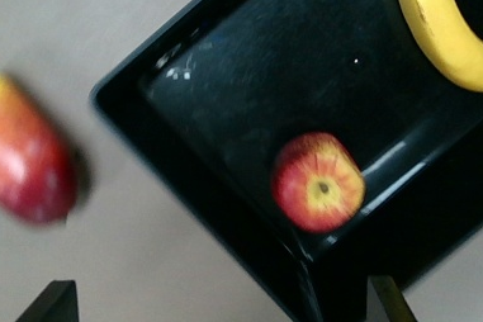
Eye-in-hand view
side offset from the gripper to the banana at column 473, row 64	right 0.18 m
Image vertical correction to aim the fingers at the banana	up
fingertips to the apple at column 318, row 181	0.20 m
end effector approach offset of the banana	0.23 m
